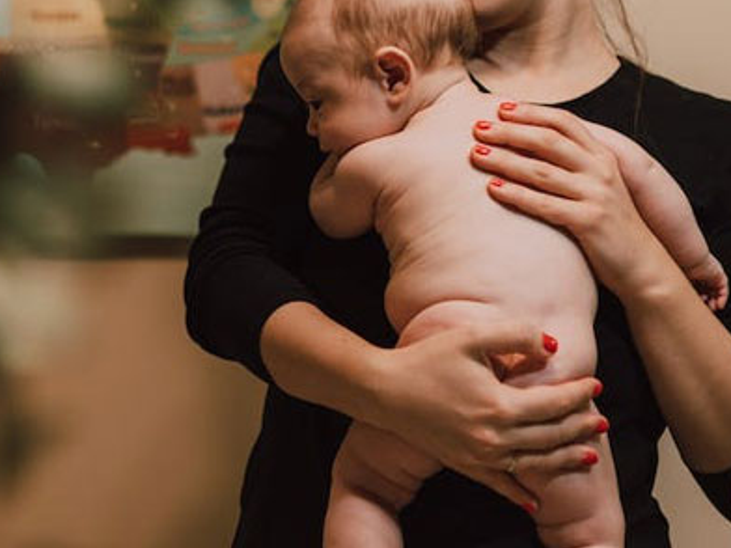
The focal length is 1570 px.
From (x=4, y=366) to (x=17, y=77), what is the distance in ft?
0.19

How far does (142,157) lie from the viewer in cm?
189

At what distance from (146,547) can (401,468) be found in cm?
57

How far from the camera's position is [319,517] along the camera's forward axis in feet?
5.08

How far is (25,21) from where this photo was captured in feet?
5.82

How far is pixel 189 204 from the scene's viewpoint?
75.7 inches

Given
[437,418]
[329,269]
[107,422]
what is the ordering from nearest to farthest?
1. [437,418]
2. [329,269]
3. [107,422]

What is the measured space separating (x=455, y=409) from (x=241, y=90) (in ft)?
2.46

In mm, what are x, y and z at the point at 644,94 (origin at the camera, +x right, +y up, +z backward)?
(282, 184, -1669)

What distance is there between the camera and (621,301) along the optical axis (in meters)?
1.48

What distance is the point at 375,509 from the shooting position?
1.44 metres

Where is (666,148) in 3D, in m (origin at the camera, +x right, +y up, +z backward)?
(0.30, 0.13, -1.63)

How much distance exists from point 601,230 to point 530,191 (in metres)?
0.08

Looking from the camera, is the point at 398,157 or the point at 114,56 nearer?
the point at 114,56

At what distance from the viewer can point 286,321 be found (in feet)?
4.60

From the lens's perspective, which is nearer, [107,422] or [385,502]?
[385,502]

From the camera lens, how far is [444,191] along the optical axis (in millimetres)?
1483

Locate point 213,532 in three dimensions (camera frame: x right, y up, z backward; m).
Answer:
(-0.19, -0.32, -1.94)

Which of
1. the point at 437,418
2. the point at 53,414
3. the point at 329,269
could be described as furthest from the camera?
the point at 329,269

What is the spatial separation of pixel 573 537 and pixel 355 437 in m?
0.21

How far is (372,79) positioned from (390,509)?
407 mm

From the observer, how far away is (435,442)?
1342 millimetres

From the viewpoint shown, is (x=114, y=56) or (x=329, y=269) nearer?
(x=114, y=56)
